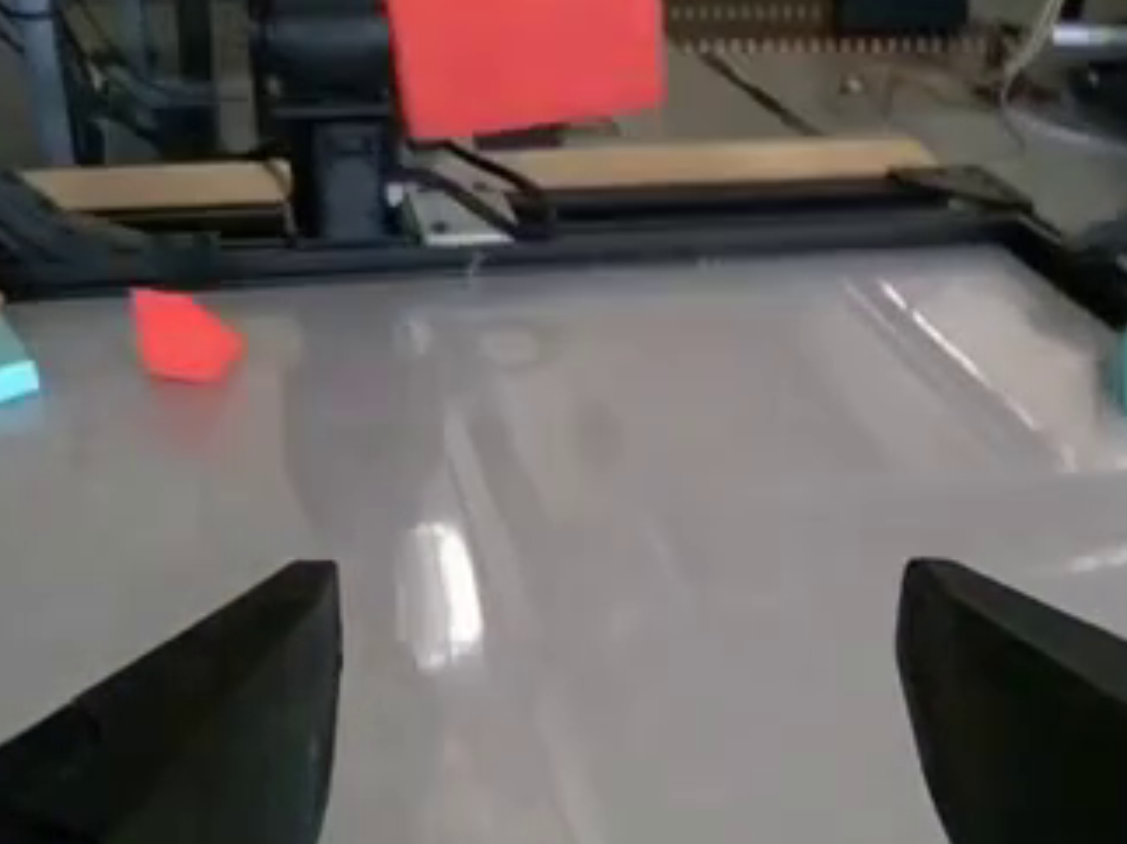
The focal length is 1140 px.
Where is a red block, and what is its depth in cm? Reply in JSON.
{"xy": [187, 341], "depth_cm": 48.4}
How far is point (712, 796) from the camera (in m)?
0.312
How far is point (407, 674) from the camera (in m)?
0.348
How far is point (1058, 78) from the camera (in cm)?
385.6
